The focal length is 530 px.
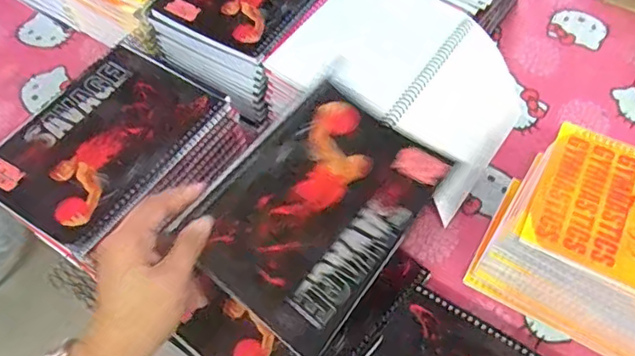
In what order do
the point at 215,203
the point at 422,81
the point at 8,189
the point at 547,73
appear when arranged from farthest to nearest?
the point at 547,73
the point at 422,81
the point at 8,189
the point at 215,203

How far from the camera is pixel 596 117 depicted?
2.183 feet

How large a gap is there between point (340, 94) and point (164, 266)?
0.697 ft

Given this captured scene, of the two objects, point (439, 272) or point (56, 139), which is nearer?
point (56, 139)

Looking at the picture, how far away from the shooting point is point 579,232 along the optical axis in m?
0.463

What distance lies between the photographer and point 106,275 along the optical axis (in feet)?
1.230

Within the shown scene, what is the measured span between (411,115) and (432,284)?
6.97 inches

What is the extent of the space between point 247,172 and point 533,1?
0.559 meters

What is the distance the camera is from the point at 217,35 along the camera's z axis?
60.7cm

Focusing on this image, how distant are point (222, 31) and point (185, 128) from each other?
0.496ft

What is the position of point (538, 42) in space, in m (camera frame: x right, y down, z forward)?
(0.307, -0.187, 0.735)

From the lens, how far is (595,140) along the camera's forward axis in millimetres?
514

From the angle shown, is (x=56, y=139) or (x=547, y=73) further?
(x=547, y=73)

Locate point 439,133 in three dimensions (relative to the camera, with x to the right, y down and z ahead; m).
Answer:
(0.134, -0.048, 0.581)

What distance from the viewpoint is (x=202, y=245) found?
41.9cm

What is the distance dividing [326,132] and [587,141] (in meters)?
0.259

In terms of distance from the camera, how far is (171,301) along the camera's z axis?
1.253 feet

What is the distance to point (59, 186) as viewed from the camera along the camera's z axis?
48.8 centimetres

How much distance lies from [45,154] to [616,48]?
711 millimetres

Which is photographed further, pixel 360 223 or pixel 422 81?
pixel 422 81

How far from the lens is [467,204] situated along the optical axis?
0.607 metres

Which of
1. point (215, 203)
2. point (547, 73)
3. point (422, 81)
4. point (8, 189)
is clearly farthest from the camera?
point (547, 73)

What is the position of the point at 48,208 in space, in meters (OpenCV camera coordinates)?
(-0.239, 0.027, 0.479)
